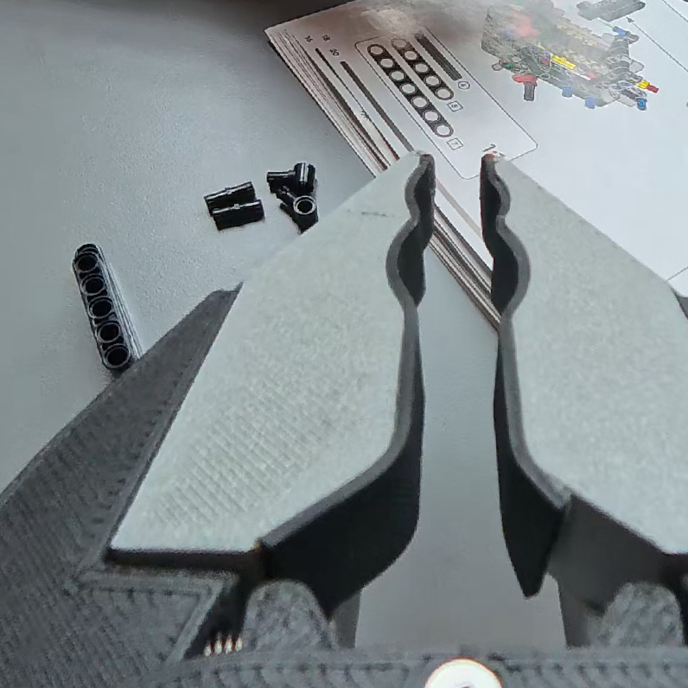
In this photo, does the spot at pixel column 283, row 541 lie less than 4 centimetres from the point the shot was taken from?
Answer:
no
whats closer to the camera the spot at pixel column 16, row 427 or the spot at pixel column 546, row 98
Answer:
the spot at pixel column 16, row 427
Say how far the spot at pixel column 178, row 576 is from the spot at pixel column 477, row 378.
Answer:
around 15.0 centimetres
If you measured from the camera, would the spot at pixel column 477, row 378 or the spot at pixel column 178, row 576 be closer?
Answer:
the spot at pixel column 178, row 576
Figure out whether the spot at pixel column 250, row 297 or the spot at pixel column 500, row 550 is nearer the camera.
Answer:
the spot at pixel column 250, row 297
Straight-line distance, the spot at pixel column 250, row 297 to the spot at pixel column 283, row 541?
Answer:
around 3.8 centimetres
